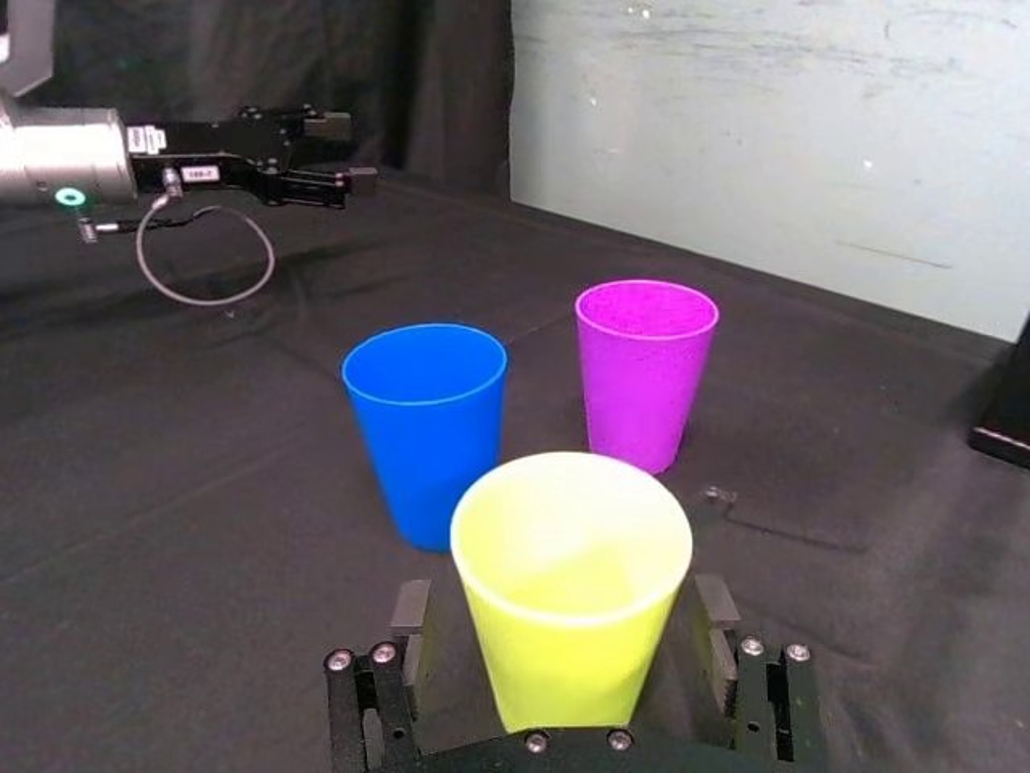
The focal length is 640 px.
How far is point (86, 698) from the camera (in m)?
0.22
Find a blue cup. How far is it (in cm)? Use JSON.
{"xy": [424, 385], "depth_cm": 28.3}
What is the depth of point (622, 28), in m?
0.83
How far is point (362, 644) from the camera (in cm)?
23.4
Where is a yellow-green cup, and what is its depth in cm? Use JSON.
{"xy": [570, 543], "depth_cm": 19.9}
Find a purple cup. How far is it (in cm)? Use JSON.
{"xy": [638, 393], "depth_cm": 27.7}
